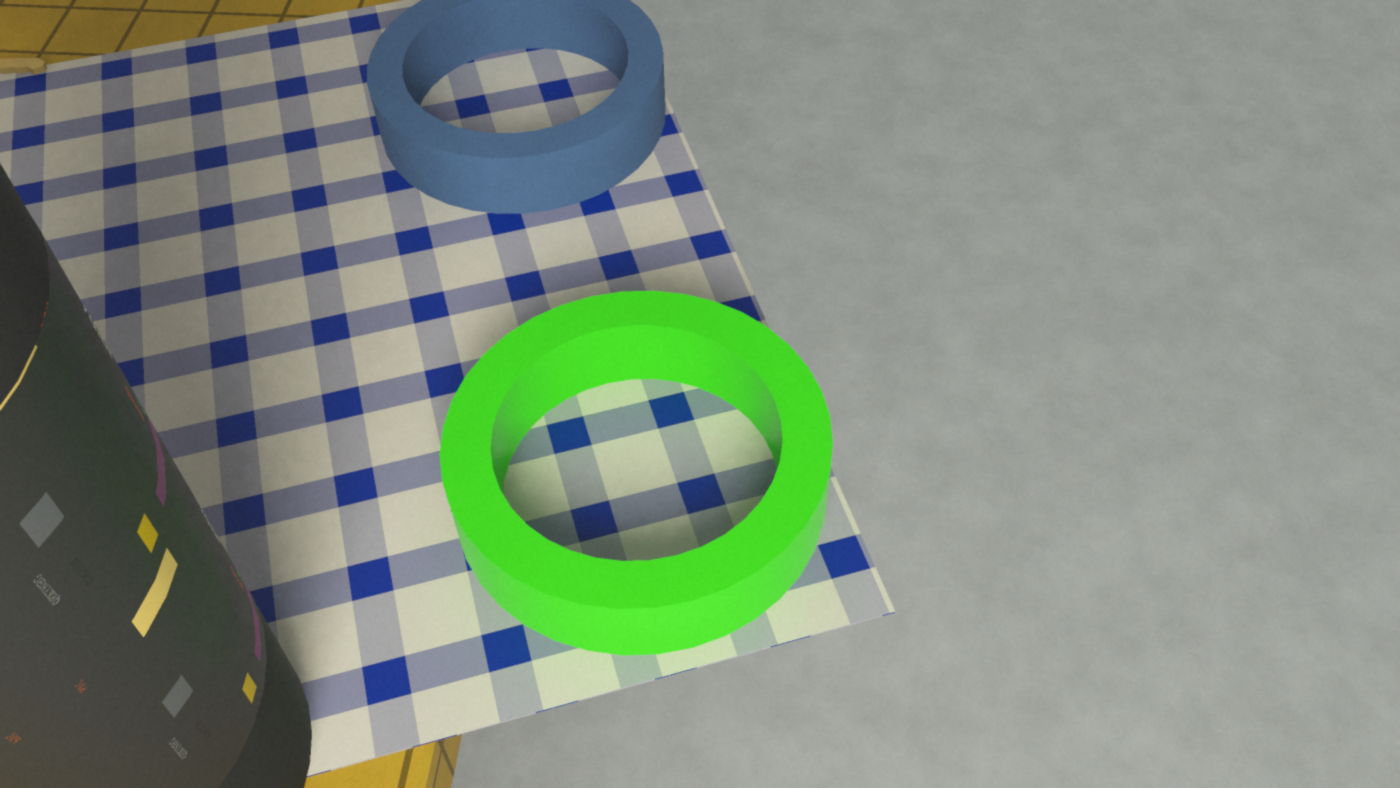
Tell me which of pixel (x=458, y=428) and pixel (x=135, y=431) is more distant from the lens.
Pixel (x=458, y=428) is further away.
Does the camera see pixel (x=522, y=27) from a shorter distance than pixel (x=182, y=564)? Answer yes or no.
no
Work out how far pixel (x=1346, y=473) is from the camera's viewpoint. No need to be exact.
The camera is 146 centimetres from pixel (x=1346, y=473).
checking depth order, pixel (x=291, y=599) or pixel (x=1135, y=639) nearer the camera?
That's pixel (x=291, y=599).
